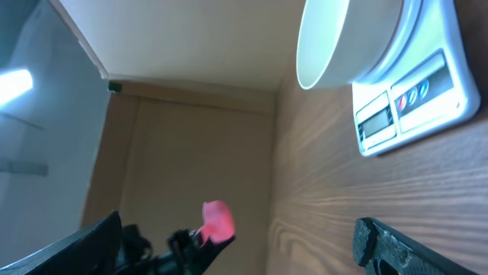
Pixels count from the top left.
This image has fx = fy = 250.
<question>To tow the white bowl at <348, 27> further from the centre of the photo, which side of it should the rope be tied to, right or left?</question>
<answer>right</answer>
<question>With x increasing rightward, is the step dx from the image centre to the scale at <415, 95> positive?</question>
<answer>yes</answer>
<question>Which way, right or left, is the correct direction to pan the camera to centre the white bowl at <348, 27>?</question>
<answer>right</answer>
